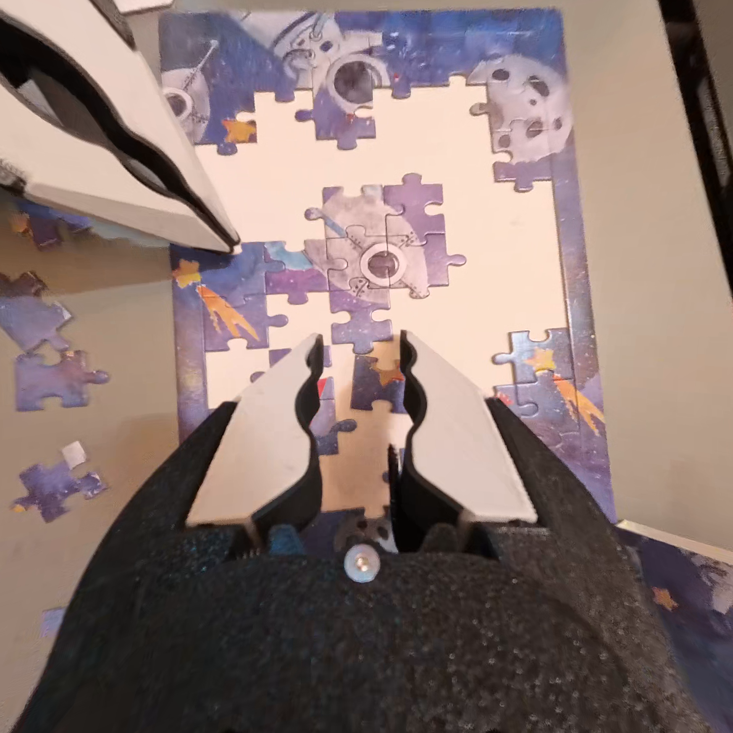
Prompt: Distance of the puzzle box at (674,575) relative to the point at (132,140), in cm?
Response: That's roughly 27.4cm.

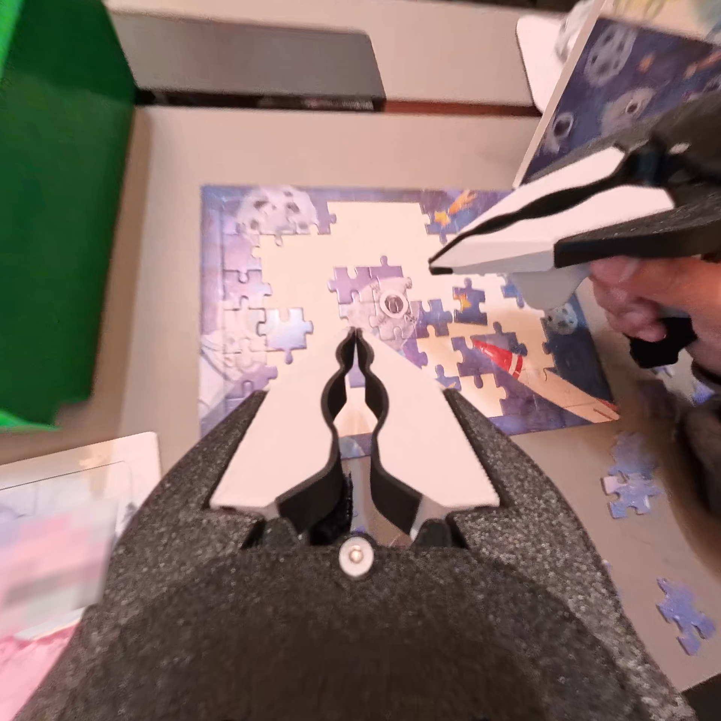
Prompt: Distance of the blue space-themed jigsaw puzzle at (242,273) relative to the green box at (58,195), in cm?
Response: That's roughly 9.6cm.

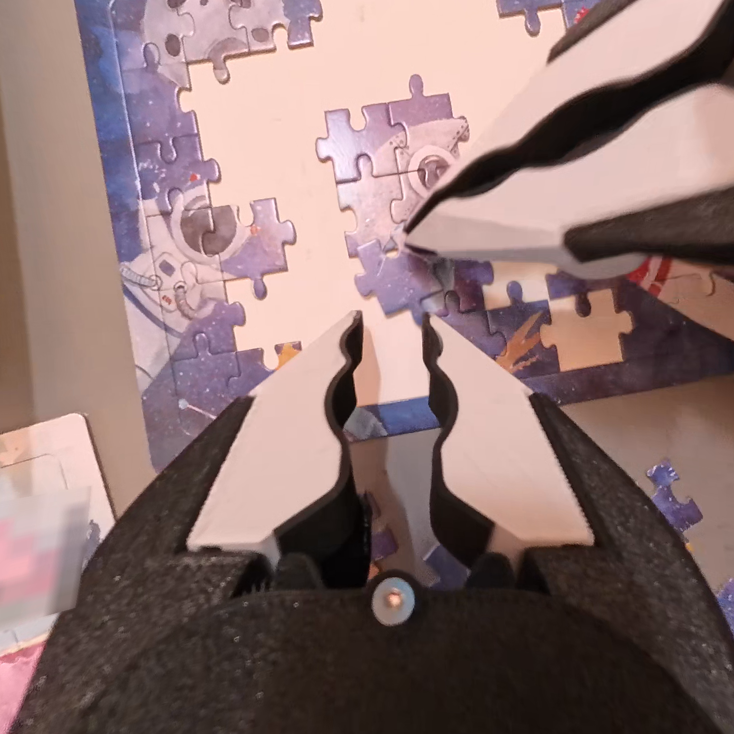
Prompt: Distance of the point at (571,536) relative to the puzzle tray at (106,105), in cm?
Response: That's roughly 22.7cm.

